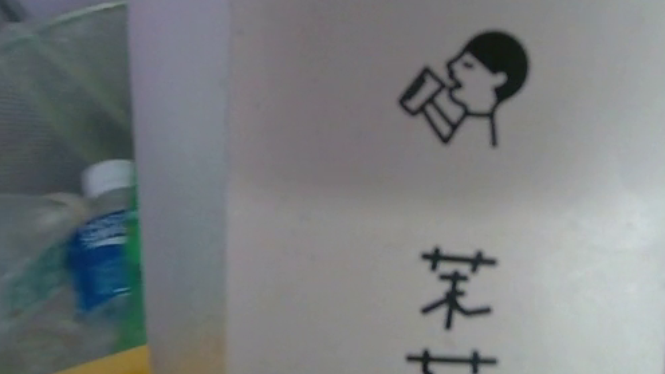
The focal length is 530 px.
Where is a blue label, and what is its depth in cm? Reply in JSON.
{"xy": [98, 259], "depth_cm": 27.4}
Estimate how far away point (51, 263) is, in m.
0.269
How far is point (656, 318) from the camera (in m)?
0.049
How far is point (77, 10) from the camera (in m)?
0.313
